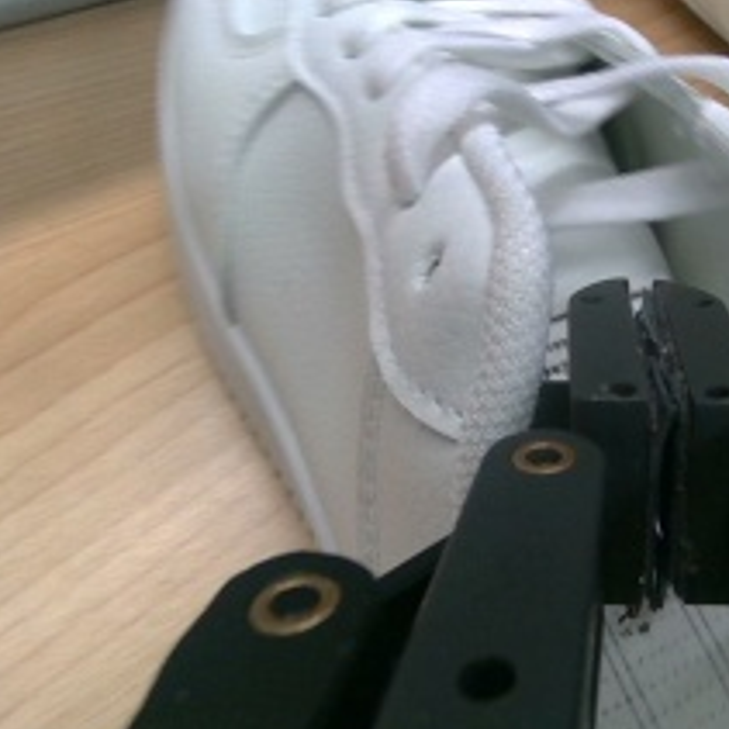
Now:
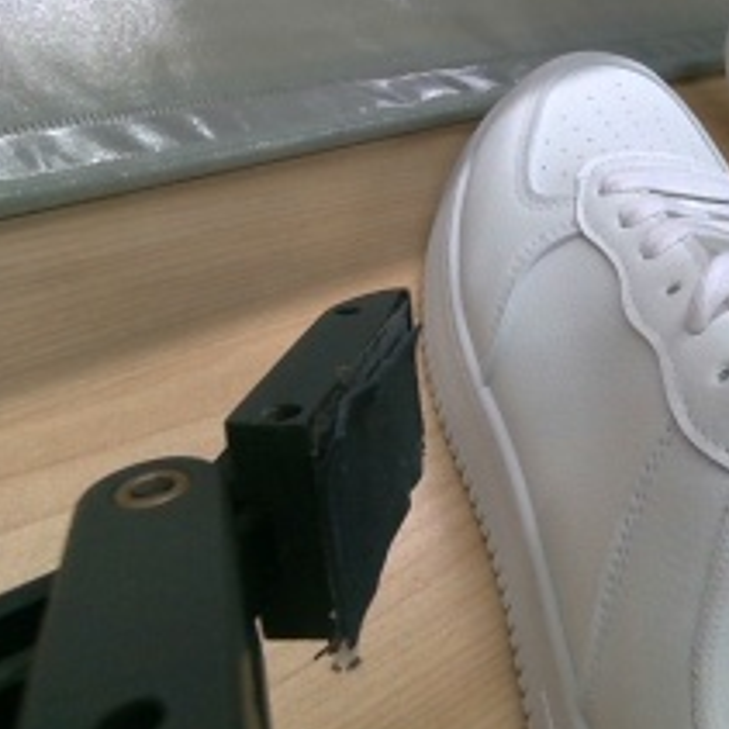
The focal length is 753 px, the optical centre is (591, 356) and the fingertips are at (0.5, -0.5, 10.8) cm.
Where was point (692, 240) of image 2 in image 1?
[442, 57]
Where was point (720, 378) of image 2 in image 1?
[425, 277]
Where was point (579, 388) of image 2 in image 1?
[324, 314]
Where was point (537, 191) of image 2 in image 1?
[243, 32]
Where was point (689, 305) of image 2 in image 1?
[390, 163]
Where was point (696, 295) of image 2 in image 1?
[394, 144]
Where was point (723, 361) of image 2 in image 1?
[431, 245]
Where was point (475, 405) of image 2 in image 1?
[230, 353]
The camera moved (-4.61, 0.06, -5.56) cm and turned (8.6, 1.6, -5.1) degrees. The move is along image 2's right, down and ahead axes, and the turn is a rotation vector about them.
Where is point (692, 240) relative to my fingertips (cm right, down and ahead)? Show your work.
Same point in image 1: (442, 57)
Lens distortion: small
Without the rotation = (442, 57) rotated by (-8.6, -1.6, 5.1) degrees = (449, 168)
Disparity in x = 449 - 692 = -243 px
Pixels from centre = 449 - 591 = -142 px
Depth = (focal length * move right - pixels from centre * move ahead) / disparity = (753 * (-4.61) - (-142) * (-5.56)) / (-243) = (-3471.33 - 789.52) / (-243) = -4260.85 / (-243) = 17.5 cm
Right of the camera = (x - centre x) * depth / focal length = (692 - 591) * 17.5 / 753 = 2.3 cm
Down from the camera = (y - centre y) * depth / focal length = (240 - 356) * 17.5 / 753 = -2.7 cm
Offset = (right, down, depth) - fingertips = (2.3, -2.7, 17.5) - (0.5, -0.5, 10.8) = (1.8, -2.2, 6.7) cm
Would closing now pinch that exact spot? no
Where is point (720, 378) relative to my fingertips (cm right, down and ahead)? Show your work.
Same point in image 1: (425, 277)
Lens distortion: small
Without the rotation = (425, 277) rotated by (-8.6, -1.6, 5.1) degrees = (407, 375)
Disparity in x = 407 - 720 = -313 px
Pixels from centre = 407 - 591 = -184 px
Depth = (focal length * move right - pixels from centre * move ahead) / disparity = (753 * (-4.61) - (-184) * (-5.56)) / (-313) = (-3471.33 - 1023.04) / (-313) = -4494.37 / (-313) = 14.4 cm
Right of the camera = (x - centre x) * depth / focal length = (720 - 591) * 14.4 / 753 = 2.5 cm
Down from the camera = (y - centre y) * depth / focal length = (378 - 356) * 14.4 / 753 = 0.4 cm
Offset = (right, down, depth) - fingertips = (2.5, 0.4, 14.4) - (0.5, -0.5, 10.8) = (2.0, 0.9, 3.6) cm
Would closing now pinch that exact spot? no
